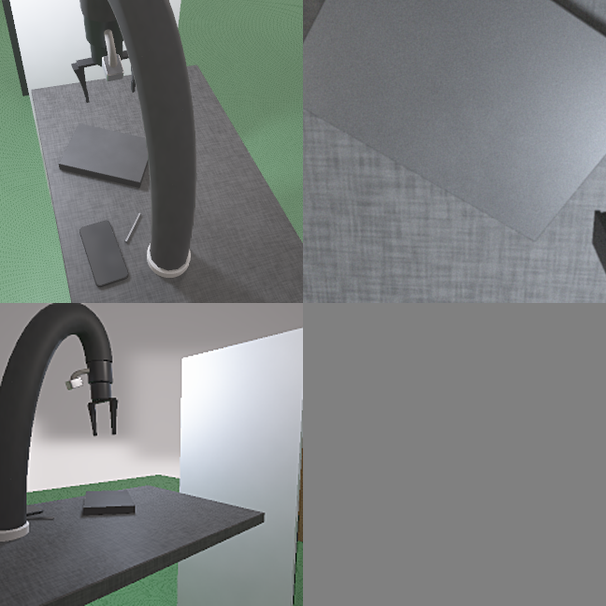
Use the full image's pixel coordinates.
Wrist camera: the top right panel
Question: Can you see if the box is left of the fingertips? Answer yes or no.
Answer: No

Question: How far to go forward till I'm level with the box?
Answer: 0.192 metres

